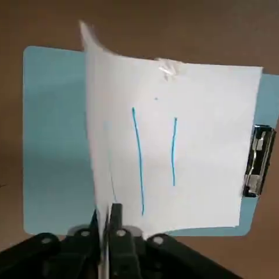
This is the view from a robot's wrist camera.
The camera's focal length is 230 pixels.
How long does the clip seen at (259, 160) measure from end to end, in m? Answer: Probably 0.099 m.
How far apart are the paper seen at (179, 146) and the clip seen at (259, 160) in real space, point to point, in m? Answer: The distance is about 0.114 m.
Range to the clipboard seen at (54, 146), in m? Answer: Close to 0.261 m.
